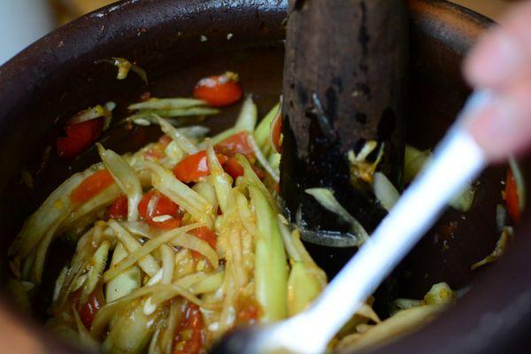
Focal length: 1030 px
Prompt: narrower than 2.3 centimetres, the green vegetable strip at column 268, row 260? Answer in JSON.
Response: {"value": true}

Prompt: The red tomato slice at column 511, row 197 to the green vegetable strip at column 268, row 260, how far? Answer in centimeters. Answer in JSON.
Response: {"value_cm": 11.3}

